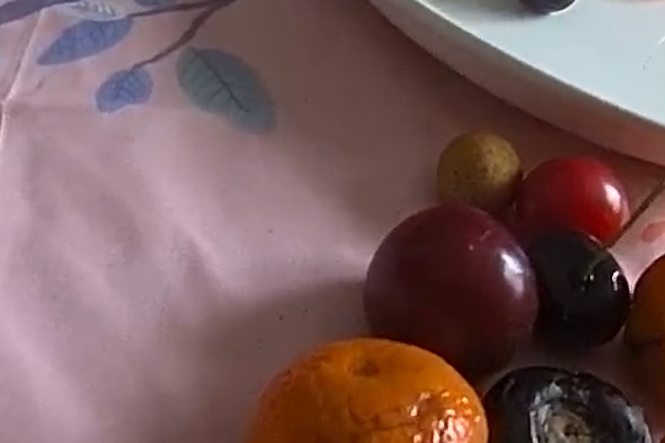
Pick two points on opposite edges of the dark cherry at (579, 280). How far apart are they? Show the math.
Physical size ≈ 2.9 cm
Edges: (573, 229), (588, 349)
Apparent size = √((588 - 573)² + (349 - 229)²) = 121 px
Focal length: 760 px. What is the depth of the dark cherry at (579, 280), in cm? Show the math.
Depth = focal length · physical size / apparent size = 760 · 2.9 / 121 = 18.2 cm
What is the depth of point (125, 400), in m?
0.163
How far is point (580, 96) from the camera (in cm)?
19.4
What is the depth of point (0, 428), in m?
0.154
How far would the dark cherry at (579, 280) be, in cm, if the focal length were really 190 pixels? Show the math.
Depth = focal length · physical size / apparent size = 190 · 2.9 / 121 = 4.6 cm
